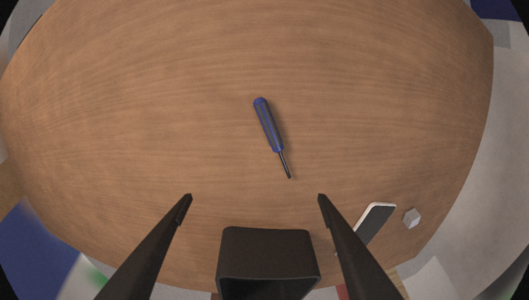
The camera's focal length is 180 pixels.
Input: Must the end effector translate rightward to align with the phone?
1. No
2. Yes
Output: 2. Yes
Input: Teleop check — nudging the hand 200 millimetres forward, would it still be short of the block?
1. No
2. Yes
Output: 1. No
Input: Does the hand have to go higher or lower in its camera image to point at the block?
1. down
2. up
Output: 1. down
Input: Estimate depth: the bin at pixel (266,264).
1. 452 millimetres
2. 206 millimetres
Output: 2. 206 millimetres
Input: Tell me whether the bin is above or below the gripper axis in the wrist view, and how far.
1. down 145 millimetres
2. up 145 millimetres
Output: 1. down 145 millimetres
